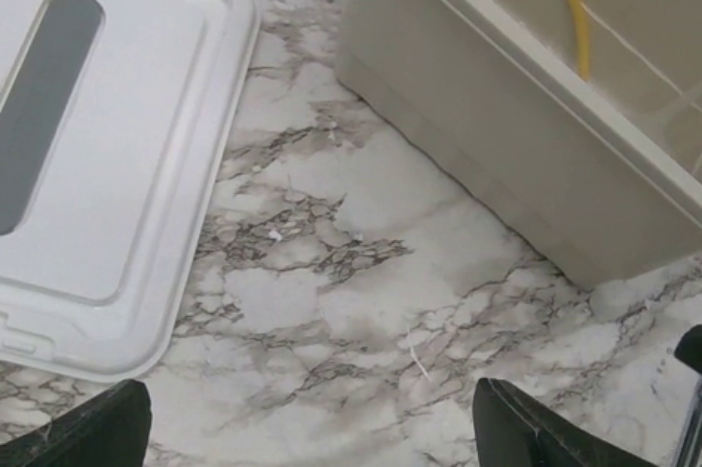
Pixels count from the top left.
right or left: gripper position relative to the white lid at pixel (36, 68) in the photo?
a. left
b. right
b

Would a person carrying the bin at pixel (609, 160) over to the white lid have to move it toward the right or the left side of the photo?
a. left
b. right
a

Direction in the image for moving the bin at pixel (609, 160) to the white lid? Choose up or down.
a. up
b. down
a

